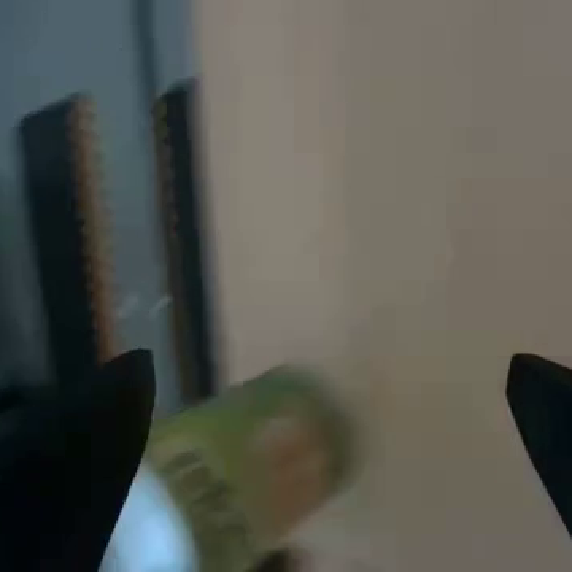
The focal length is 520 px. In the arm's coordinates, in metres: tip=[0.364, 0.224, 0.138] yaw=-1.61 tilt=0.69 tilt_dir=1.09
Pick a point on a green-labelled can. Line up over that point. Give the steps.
Green-labelled can: pixel (261, 461)
Going straight down, the gripper lands at: (486, 327)
Gap right in the picture: about -0.064 m
Gap up in the picture: about -0.049 m
Picture right, in the arm's axes = (cos(yaw), sin(yaw)) = (cos(-1.61), sin(-1.61)) = (-0.039, -0.999)
Picture up, in the arm's axes = (-sin(yaw), cos(yaw)) = (0.999, -0.039)
Move = gap right * picture right + gap up * picture up = -0.064 * (-0.039, -0.999) + (-0.049) * (0.999, -0.039) = (-0.046, 0.066) m
Goal = tip + move = (0.364, 0.224) + (-0.046, 0.066) = (0.318, 0.290) m
Distance to move = sqrt((-0.046)^2 + 0.066^2) = 0.080 m
Lined up already (within 0.02 m)? 0.080 >= 0.02, so no
